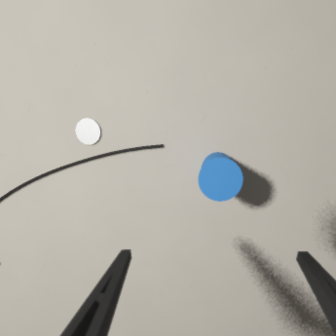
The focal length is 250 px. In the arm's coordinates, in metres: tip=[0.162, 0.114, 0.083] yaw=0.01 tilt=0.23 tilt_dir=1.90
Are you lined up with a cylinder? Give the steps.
Cylinder: pixel (219, 177)
Spot straight below the gripper: (212, 194)
Error right in the picture ≈ 0.004 m
Error up in the picture ≈ 0.027 m
Picture right, in the arm's axes = (cos(yaw), sin(yaw)) = (cos(0.01), sin(0.01)) = (1.000, 0.010)
Picture up, in the arm's axes = (-sin(yaw), cos(yaw)) = (-0.010, 1.000)
Move = error right * picture right + error up * picture up = 0.004 * (1.000, 0.010) + 0.027 * (-0.010, 1.000) = (0.004, 0.027) m
Target = tip + move = (0.162, 0.114) + (0.004, 0.027) = (0.166, 0.141) m
Length of the move = sqrt(0.004^2 + 0.027^2) = 0.027 m
Lined up (within 0.02 m)? 0.027 >= 0.02, so no
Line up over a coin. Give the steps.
Coin: pixel (87, 131)
Spot straight below the gripper: (212, 194)
Error right in the picture ≈ -0.121 m
Error up in the picture ≈ 0.060 m
Picture right, in the arm's axes = (cos(yaw), sin(yaw)) = (cos(0.01), sin(0.01)) = (1.000, 0.010)
Picture up, in the arm's axes = (-sin(yaw), cos(yaw)) = (-0.010, 1.000)
Move = error right * picture right + error up * picture up = -0.121 * (1.000, 0.010) + 0.060 * (-0.010, 1.000) = (-0.122, 0.059) m
Target = tip + move = (0.162, 0.114) + (-0.122, 0.059) = (0.040, 0.173) m
Length of the move = sqrt((-0.122)^2 + 0.059^2) = 0.136 m
Lined up before moving (within 0.02 m)? 0.136 >= 0.02, so no
